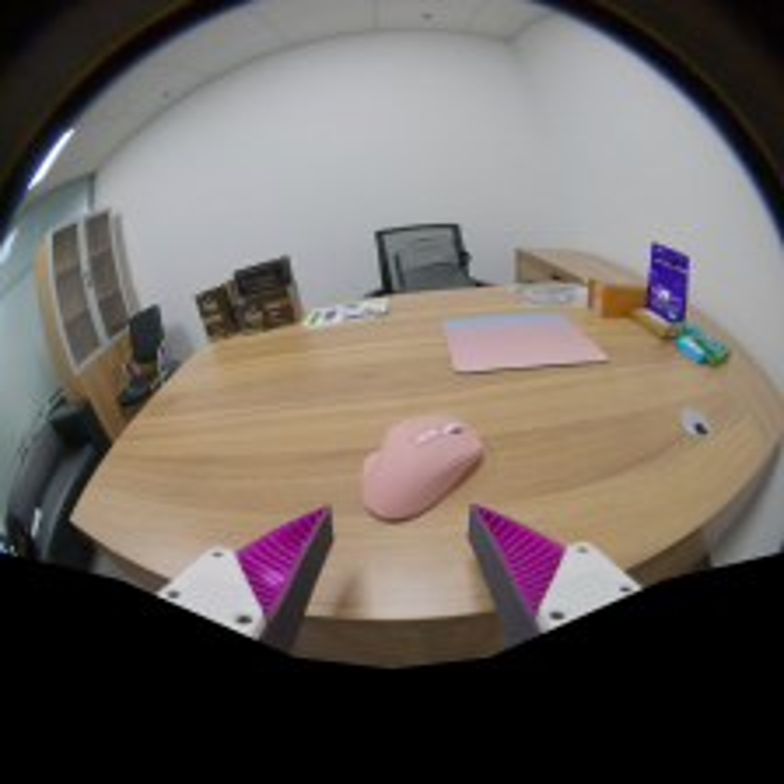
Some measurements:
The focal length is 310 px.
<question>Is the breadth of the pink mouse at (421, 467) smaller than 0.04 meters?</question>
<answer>no</answer>
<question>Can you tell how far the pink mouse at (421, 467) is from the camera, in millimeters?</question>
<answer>244 millimeters</answer>
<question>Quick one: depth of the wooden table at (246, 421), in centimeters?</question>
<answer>39.1 centimeters</answer>
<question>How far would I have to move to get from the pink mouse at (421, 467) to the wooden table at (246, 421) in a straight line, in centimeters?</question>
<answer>27.1 centimeters</answer>
